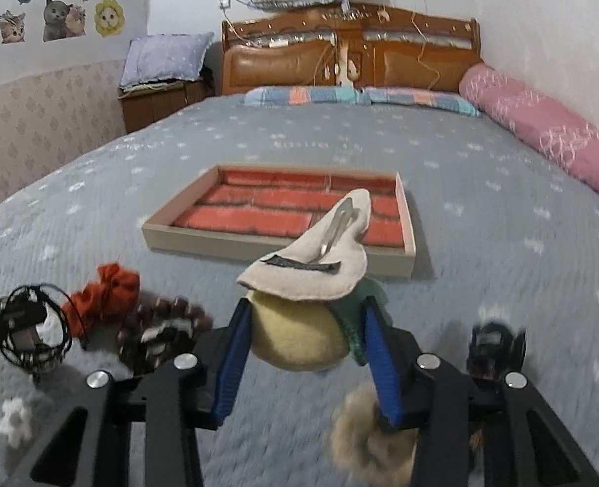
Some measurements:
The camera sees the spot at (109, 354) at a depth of 22.9 cm.
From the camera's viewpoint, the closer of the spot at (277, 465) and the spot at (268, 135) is the spot at (277, 465).
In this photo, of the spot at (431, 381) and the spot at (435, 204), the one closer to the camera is the spot at (431, 381).
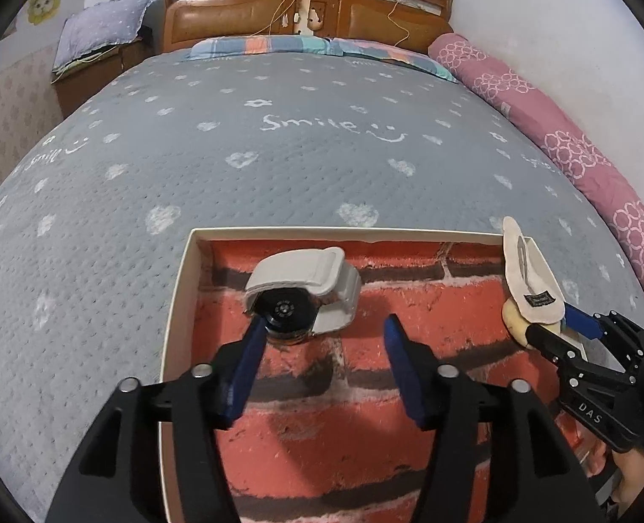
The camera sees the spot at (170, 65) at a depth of 69.4 cm.
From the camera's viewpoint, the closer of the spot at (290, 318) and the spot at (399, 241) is the spot at (290, 318).
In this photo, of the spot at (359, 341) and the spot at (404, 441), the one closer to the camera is the spot at (404, 441).
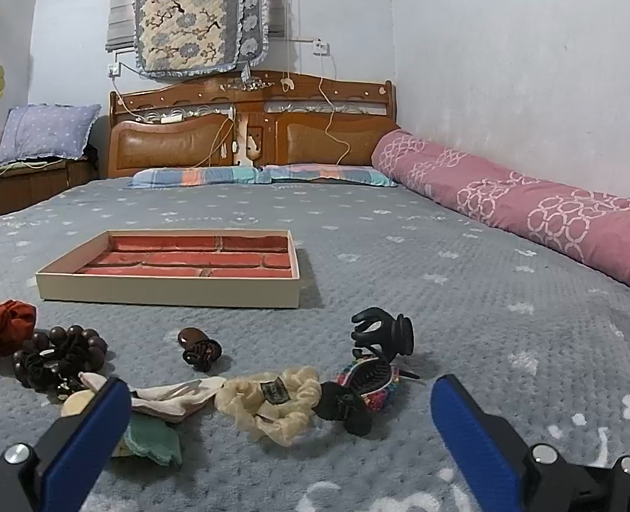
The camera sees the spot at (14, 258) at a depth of 50.2 cm.
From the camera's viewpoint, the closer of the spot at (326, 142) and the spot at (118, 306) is the spot at (118, 306).
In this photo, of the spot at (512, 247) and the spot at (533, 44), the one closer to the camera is the spot at (512, 247).
